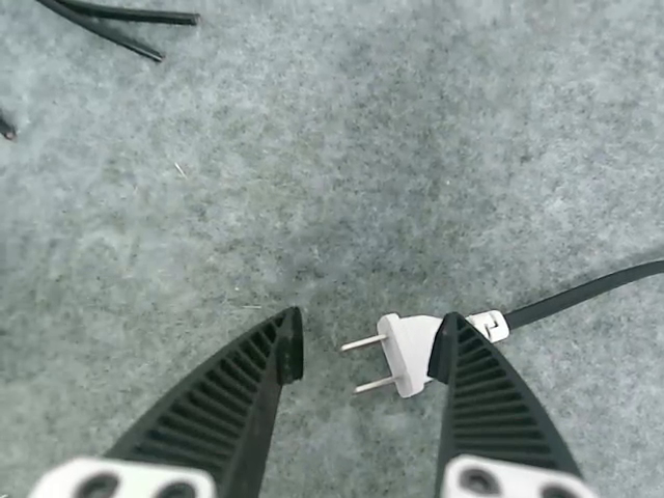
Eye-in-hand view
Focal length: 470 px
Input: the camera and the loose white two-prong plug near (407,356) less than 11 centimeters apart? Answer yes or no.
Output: No.
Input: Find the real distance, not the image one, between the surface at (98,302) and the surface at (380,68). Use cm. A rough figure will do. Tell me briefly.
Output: The distance from the surface at (98,302) to the surface at (380,68) is 13 centimeters.
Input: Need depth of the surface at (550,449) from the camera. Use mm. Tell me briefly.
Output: The depth of the surface at (550,449) is 88 millimeters.
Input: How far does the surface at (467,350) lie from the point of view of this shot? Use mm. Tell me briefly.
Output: From the viewpoint of this photo, the surface at (467,350) is 119 millimeters away.
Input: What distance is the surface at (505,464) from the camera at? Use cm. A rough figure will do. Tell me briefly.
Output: From the viewpoint of this photo, the surface at (505,464) is 8 centimeters away.
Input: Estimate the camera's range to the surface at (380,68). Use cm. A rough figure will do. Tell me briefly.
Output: The z-distance from the camera to the surface at (380,68) is 17 centimeters.
